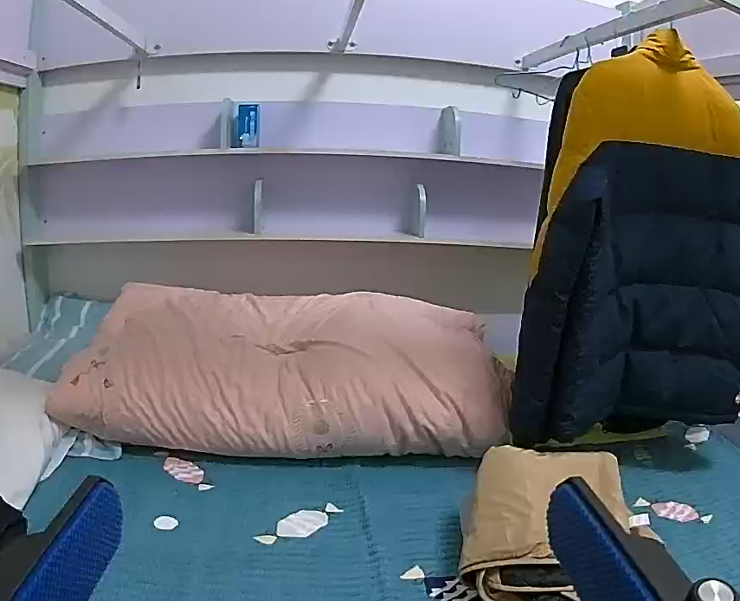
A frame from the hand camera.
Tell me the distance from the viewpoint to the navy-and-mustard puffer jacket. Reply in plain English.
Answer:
890 millimetres from the camera.
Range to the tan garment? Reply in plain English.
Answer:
Roughly 645 millimetres.
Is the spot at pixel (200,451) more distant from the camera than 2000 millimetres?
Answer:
no
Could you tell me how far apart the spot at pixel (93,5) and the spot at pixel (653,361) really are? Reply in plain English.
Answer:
1350 millimetres
